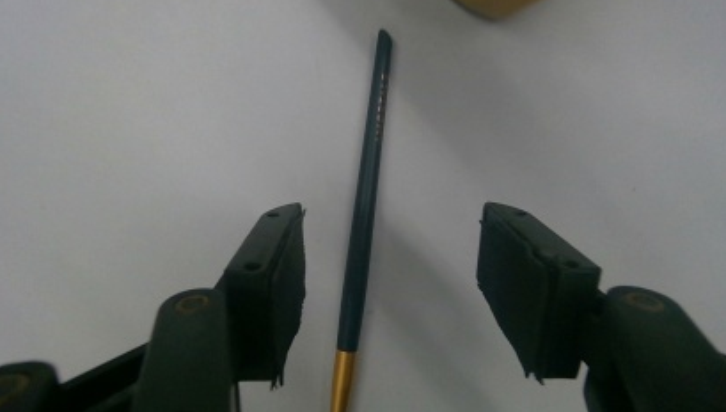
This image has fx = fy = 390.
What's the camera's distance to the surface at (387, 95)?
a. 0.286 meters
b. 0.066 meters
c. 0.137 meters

c.

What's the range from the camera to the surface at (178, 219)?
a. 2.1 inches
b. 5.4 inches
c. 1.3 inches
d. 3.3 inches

b.

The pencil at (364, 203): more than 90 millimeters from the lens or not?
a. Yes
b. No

a.

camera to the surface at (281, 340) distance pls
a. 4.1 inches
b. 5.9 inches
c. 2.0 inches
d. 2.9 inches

d.

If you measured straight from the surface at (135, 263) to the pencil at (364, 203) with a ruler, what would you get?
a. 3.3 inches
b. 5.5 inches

a.

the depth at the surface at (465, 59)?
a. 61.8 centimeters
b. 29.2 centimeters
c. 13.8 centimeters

c.

